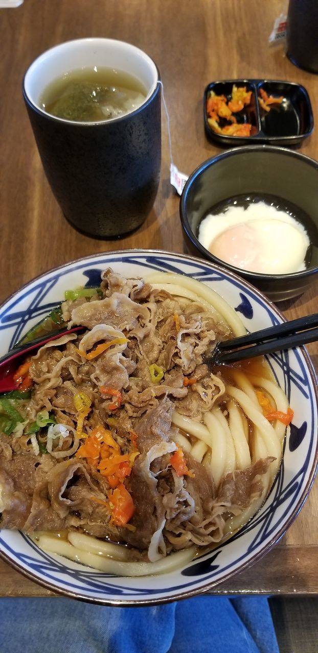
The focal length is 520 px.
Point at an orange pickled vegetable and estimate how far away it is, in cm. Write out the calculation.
Position in the image: (100, 348)
Edge pixels: (81, 356), (127, 338)
Apparent size = sqrt((127 - 81)^2 + (356 - 338)^2) = 49 px
Real size ≈ 2.5 cm
Depth = focal length * real size / apparent size = 520 * 2.5 / 49 = 26.5 cm
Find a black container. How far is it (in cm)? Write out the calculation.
Position in the image: (103, 148)
Edge pixels: (82, 41), (115, 236)
Apparent size = sqrt((115 - 82)^2 + (236 - 41)^2) = 198 px
Real size ≈ 11.1 cm
Depth = focal length * real size / apparent size = 520 * 11.1 / 198 = 29.2 cm
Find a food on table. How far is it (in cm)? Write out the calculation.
Position in the image: (256, 237)
Edge pixels: (199, 226), (307, 249)
Apparent size = sqrt((307 - 199)^2 + (249 - 226)^2) = 110 px
Real size ≈ 6.9 cm
Depth = focal length * real size / apparent size = 520 * 6.9 / 110 = 32.6 cm
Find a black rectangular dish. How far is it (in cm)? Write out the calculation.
Position in the image: (257, 113)
Edge pixels: (203, 110), (312, 114)
Apparent size = sqrt((312 - 203)^2 + (114 - 110)^2) = 109 px
Real size ≈ 8.5 cm
Depth = focal length * real size / apparent size = 520 * 8.5 / 109 = 40.6 cm
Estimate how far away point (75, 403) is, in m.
0.261
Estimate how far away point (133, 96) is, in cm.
29.6
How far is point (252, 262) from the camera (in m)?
0.317
